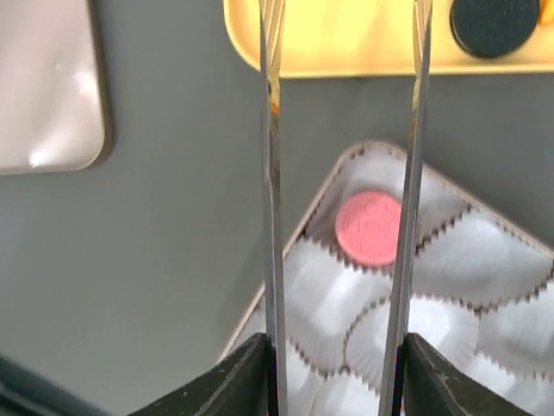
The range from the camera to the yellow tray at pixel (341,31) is 10.4 inches.
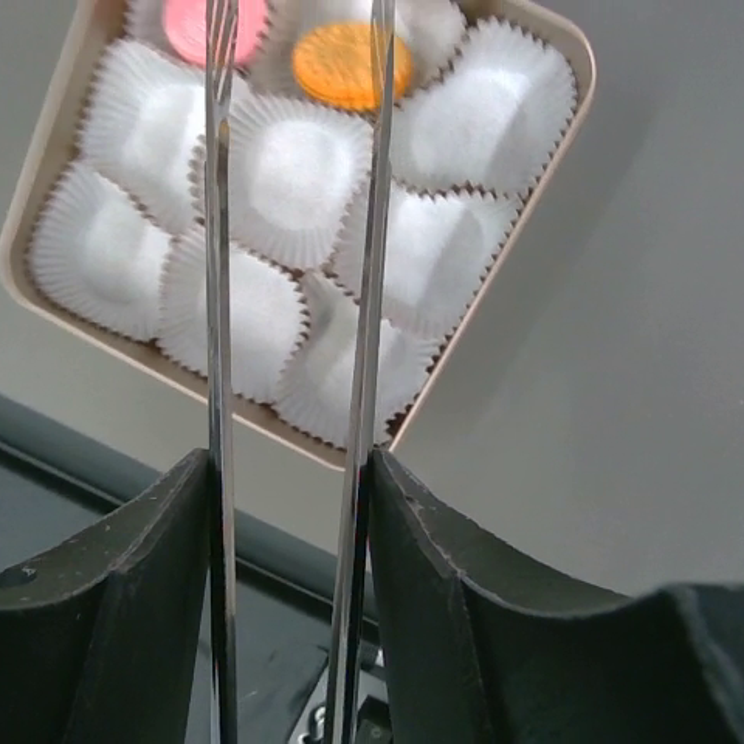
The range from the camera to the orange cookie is 9.5 inches.
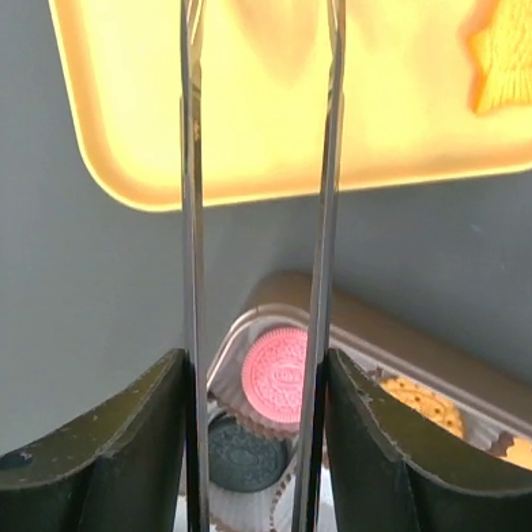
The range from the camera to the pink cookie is 9.9 inches.
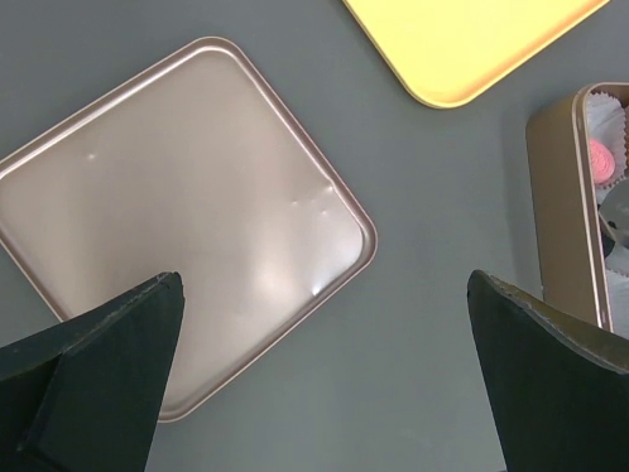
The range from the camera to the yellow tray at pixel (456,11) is 14.7 inches.
